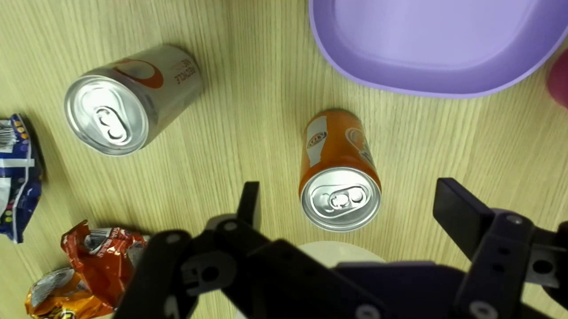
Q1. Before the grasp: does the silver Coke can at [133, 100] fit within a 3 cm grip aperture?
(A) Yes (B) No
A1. (B) No

